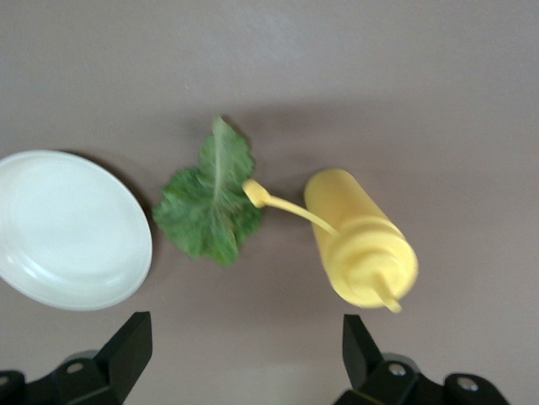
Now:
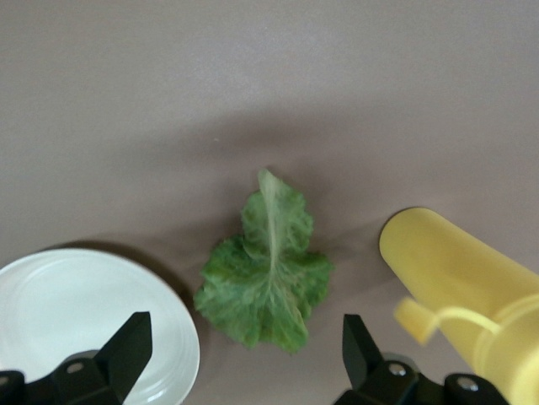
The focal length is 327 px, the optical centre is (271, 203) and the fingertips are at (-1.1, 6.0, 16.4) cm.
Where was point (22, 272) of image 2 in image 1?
[19, 167]
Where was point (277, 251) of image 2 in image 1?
[221, 182]
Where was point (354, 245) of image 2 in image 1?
[285, 190]
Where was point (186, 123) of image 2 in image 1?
[164, 69]
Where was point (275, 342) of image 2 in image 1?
[213, 258]
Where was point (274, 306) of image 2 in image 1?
[214, 227]
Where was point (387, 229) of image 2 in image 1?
[310, 180]
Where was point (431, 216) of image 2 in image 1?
[342, 174]
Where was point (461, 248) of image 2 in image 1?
[345, 192]
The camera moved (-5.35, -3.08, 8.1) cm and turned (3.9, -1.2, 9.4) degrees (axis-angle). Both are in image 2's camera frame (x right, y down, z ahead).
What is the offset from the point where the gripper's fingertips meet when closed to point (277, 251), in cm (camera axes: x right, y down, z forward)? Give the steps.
Same point in image 1: (221, 182)
Lens distortion: small
With the camera's turn undone = (221, 182) rotated by (-3.9, 1.2, -9.4) degrees = (227, 212)
Disparity in x = 227 - 277 = -50 px
Pixels from centre = 227 - 271 = -44 px
Depth = (focal length · move right - pixels from centre · move ahead) / disparity = (327 · (-5.35) - (-44) · 8.1) / (-50) = (-1749.45 - (-356.4)) / (-50) = -1393.05 / (-50) = 27.9 cm
Right of the camera = (x - centre x) · depth / focal length = (277 - 271) · 27.9 / 327 = 0.5 cm
Down from the camera = (y - centre y) · depth / focal length = (251 - 203) · 27.9 / 327 = 4.1 cm
From the fingertips = (right, down, depth) - fingertips = (0.5, 4.1, 27.9) - (-1.1, 6.0, 16.4) = (1.6, -1.9, 11.5) cm
Is that point where the fingertips would close? no
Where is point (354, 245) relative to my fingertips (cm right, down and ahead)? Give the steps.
Same point in image 1: (285, 190)
Lens distortion: small
With the camera's turn undone = (285, 190) rotated by (-3.9, 1.2, -9.4) degrees = (291, 209)
Disparity in x = 291 - 354 = -63 px
Pixels from centre = 291 - 271 = 20 px
Depth = (focal length · move right - pixels from centre · move ahead) / disparity = (327 · (-5.35) - 20 · 8.1) / (-63) = (-1749.45 - 162) / (-63) = -1911.45 / (-63) = 30.3 cm
Right of the camera = (x - centre x) · depth / focal length = (354 - 271) · 30.3 / 327 = 7.7 cm
Down from the camera = (y - centre y) · depth / focal length = (245 - 203) · 30.3 / 327 = 3.9 cm
From the fingertips = (right, down, depth) - fingertips = (7.7, 3.9, 30.3) - (-1.1, 6.0, 16.4) = (8.8, -2.1, 13.9) cm
Is that point where the fingertips would close? no
